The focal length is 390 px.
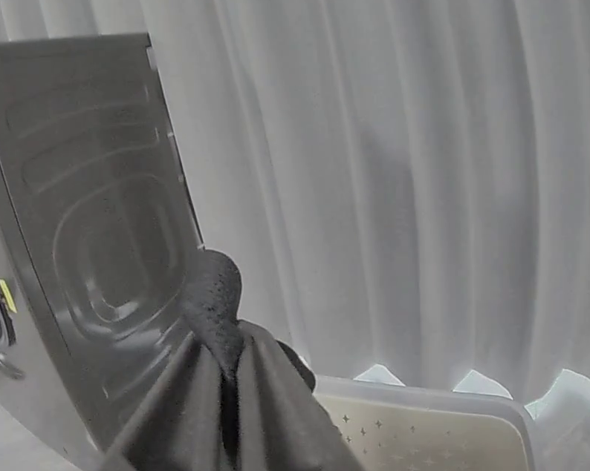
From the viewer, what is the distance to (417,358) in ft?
2.587

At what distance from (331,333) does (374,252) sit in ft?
0.692

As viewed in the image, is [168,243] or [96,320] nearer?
[96,320]

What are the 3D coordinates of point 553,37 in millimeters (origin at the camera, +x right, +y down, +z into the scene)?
(361, -236, 435)

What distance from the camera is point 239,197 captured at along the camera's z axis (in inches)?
32.32

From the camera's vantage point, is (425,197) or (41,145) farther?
(425,197)

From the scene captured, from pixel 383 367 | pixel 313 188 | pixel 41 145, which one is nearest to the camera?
pixel 41 145

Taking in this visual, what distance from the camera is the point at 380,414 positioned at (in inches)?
18.24

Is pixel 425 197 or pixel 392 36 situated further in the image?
pixel 425 197

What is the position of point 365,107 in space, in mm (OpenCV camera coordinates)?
(122, -206, 624)

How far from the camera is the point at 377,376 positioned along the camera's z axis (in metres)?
0.918

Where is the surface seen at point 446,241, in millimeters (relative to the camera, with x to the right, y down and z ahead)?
(249, 17, 643)

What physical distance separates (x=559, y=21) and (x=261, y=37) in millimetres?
458

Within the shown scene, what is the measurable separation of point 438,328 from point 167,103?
672 millimetres

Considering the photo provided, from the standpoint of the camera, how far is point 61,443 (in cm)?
71.6

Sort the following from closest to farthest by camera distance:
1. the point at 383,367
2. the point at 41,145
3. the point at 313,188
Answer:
the point at 41,145 < the point at 313,188 < the point at 383,367

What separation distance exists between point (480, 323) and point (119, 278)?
635mm

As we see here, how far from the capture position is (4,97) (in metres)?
0.413

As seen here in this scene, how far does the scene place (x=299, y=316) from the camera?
92.9cm

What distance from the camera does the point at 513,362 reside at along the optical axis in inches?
27.41

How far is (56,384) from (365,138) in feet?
2.148

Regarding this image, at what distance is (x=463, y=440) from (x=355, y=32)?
573mm

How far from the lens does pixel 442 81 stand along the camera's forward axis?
1.773 ft
